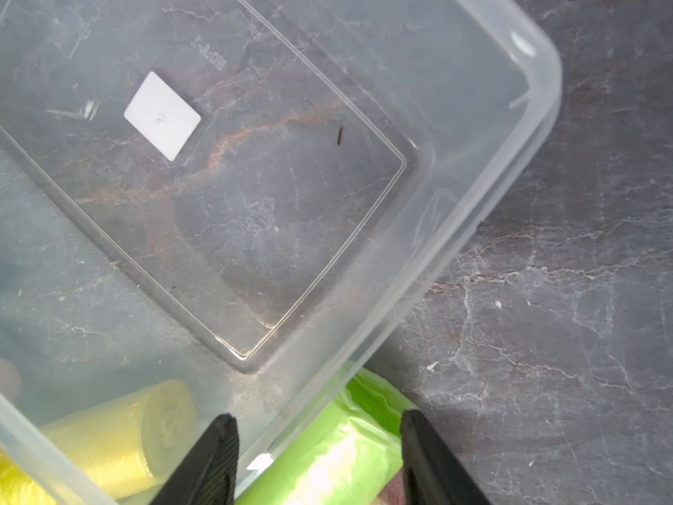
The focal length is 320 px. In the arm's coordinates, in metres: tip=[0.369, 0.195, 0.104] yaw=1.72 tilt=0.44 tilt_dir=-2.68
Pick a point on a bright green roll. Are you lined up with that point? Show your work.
Bright green roll: pixel (319, 486)
Going straight down, the gripper lands at: (341, 341)
Gap right in the image ≈ -0.007 m
Gap up in the image ≈ -0.057 m
Image right, in the arm's axes = (cos(yaw), sin(yaw)) = (cos(1.72), sin(1.72)) = (-0.149, 0.989)
Image up, in the arm's axes = (-sin(yaw), cos(yaw)) = (-0.989, -0.149)
Move = gap right × image right + gap up × image up = -0.007 × (-0.149, 0.989) + (-0.057) × (-0.989, -0.149) = (0.057, 0.002) m
New position = tip + move = (0.369, 0.195) + (0.057, 0.002) = (0.426, 0.197) m
Length of the move = √(0.057² + 0.002²) = 0.057 m
Lined up (within 0.02 m)? 0.057 ≥ 0.02, so no
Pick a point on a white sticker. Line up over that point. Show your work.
White sticker: pixel (162, 117)
Going straight down, the gripper lands at: (341, 341)
Gap right in the image ≈ -0.107 m
Gap up in the image ≈ 0.122 m
Image right, in the arm's axes = (cos(yaw), sin(yaw)) = (cos(1.72), sin(1.72)) = (-0.149, 0.989)
Image up, in the arm's axes = (-sin(yaw), cos(yaw)) = (-0.989, -0.149)
Move = gap right × image right + gap up × image up = -0.107 × (-0.149, 0.989) + 0.122 × (-0.989, -0.149) = (-0.105, -0.124) m
New position = tip + move = (0.369, 0.195) + (-0.105, -0.124) = (0.264, 0.071) m
Length of the move = √((-0.105)² + (-0.124)²) = 0.162 m
Already lined up (within 0.02 m)? 0.162 ≥ 0.02, so no
